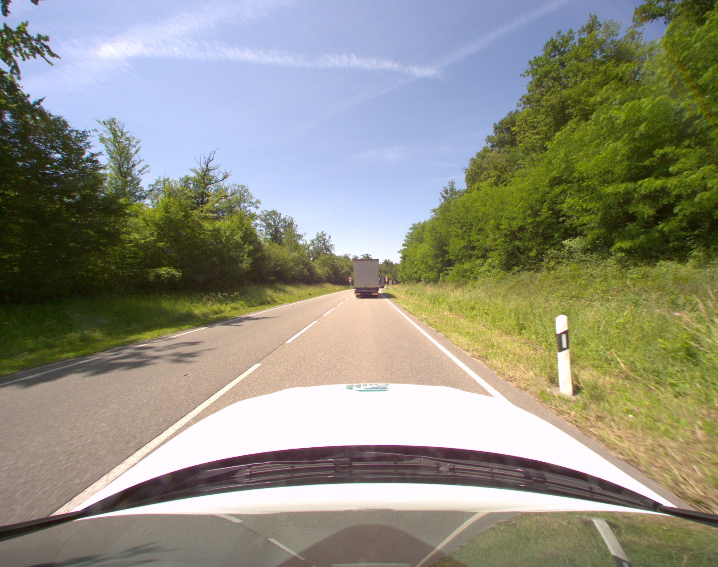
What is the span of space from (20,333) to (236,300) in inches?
517

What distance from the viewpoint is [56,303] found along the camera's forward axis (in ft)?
37.8

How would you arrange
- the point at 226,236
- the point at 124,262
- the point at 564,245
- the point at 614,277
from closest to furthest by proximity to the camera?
the point at 614,277 < the point at 564,245 < the point at 124,262 < the point at 226,236

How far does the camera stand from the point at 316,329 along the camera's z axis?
29.4 ft

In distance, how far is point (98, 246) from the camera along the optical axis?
35.4 ft

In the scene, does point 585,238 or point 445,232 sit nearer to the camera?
point 585,238

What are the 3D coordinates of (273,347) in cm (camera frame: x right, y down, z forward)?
(-221, 158, 652)

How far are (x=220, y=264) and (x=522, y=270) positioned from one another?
2295 cm

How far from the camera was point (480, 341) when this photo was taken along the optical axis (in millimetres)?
6625

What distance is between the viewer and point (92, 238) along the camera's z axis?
10.2 meters

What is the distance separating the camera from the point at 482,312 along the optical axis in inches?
399

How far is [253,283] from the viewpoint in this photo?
3165 cm

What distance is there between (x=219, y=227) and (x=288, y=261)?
2225 cm

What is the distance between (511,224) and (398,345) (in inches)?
492

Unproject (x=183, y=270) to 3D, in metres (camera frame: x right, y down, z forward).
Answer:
(-12.43, -0.79, 18.51)

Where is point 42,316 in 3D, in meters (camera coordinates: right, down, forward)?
(-11.49, 1.23, 9.59)

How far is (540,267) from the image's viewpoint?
610 inches

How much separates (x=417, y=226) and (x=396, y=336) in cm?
5115

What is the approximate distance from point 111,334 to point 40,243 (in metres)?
6.27

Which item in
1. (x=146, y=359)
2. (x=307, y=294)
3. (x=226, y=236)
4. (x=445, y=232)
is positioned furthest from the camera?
(x=307, y=294)

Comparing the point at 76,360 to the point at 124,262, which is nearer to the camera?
the point at 76,360

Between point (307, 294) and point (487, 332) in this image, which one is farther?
point (307, 294)

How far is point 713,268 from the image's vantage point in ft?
22.6
